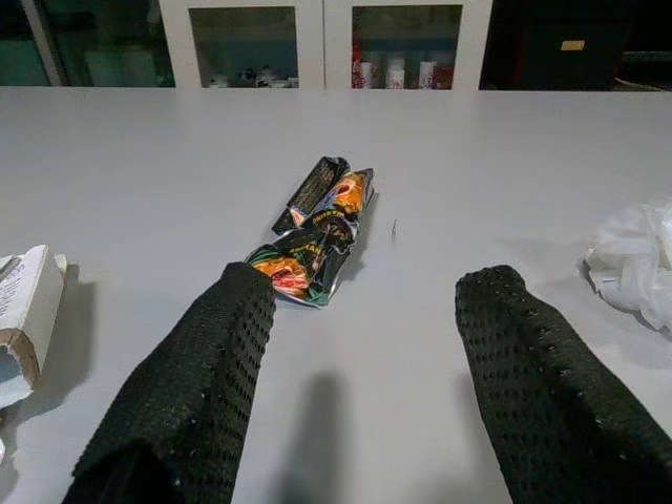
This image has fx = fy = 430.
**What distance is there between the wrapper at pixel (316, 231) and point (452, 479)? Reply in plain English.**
Around 12.2 centimetres.

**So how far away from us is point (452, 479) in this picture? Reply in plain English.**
About 12.0 centimetres from the camera.

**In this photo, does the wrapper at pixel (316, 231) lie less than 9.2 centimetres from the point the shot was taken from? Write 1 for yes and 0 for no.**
0

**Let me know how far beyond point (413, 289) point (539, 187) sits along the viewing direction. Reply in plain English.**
Around 10.2 centimetres, I think.

